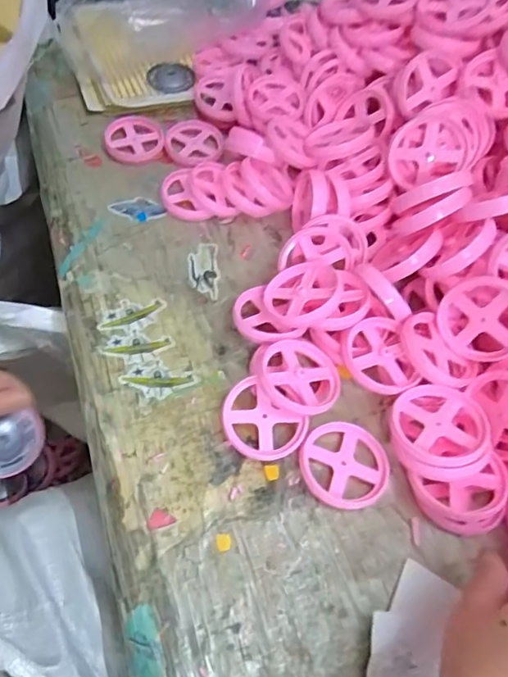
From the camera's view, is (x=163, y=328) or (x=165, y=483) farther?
(x=163, y=328)

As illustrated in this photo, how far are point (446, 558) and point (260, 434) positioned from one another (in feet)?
0.498

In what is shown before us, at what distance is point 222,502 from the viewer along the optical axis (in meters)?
0.366

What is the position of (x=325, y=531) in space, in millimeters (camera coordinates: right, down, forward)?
(49, 139, 370)

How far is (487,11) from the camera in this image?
534 mm

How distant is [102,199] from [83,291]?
117 millimetres

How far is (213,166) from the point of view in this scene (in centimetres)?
53.3

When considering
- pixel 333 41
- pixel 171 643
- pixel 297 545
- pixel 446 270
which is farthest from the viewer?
pixel 333 41

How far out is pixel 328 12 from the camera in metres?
0.599

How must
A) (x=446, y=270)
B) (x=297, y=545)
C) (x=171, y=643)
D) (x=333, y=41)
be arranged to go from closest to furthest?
(x=171, y=643) < (x=297, y=545) < (x=446, y=270) < (x=333, y=41)

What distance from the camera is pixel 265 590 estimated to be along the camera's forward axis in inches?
13.42

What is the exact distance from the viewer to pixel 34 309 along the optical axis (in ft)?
1.483

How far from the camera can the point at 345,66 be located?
0.578 metres

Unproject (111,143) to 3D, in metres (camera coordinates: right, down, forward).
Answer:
(-0.160, -0.215, 0.541)

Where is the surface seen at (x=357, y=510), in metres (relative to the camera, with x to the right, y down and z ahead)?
(0.073, 0.126, 0.380)

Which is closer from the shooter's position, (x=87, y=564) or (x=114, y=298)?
(x=87, y=564)

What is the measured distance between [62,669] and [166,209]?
0.404 m

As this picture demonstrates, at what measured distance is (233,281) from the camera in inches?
18.73

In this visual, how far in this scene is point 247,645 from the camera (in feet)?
1.053

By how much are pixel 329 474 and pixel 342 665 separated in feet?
0.399

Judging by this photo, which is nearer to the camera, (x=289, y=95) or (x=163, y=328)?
(x=163, y=328)

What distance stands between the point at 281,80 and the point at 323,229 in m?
0.243

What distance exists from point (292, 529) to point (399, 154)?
1.119 ft
